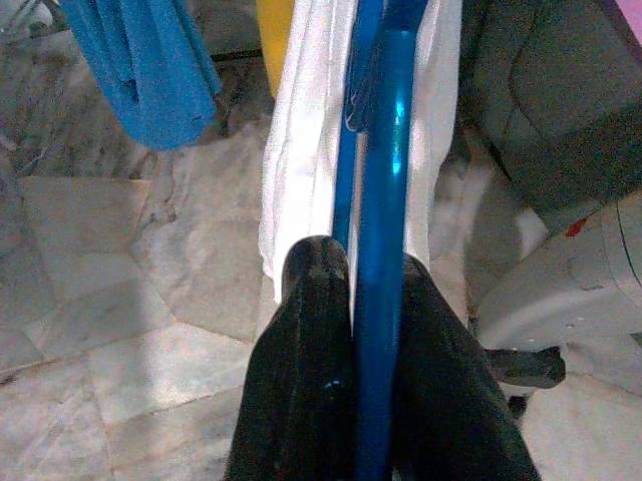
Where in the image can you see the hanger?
(385, 201)

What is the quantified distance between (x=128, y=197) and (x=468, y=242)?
0.789 meters

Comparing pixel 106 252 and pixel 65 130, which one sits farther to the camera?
pixel 65 130

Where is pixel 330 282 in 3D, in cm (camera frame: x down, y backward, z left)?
(0.7, -7.0, -0.1)

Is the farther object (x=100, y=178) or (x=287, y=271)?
(x=100, y=178)

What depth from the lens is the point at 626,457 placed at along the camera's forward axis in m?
0.740

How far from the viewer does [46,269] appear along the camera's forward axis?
0.866 metres

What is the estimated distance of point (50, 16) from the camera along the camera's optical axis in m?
1.308

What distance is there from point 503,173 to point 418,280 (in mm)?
1035

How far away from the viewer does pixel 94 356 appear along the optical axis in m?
0.774

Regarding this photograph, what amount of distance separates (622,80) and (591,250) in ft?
1.287

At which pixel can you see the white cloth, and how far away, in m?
(296, 161), 0.145 m

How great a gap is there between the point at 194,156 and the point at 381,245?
1037 mm

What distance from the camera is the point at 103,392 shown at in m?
0.740

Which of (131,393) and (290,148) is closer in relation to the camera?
(290,148)

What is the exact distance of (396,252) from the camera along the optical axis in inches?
2.50

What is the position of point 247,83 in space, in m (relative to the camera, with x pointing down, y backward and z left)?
(-0.446, -1.169, 0.226)

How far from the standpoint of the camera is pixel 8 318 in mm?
812

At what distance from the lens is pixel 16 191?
3.158 ft
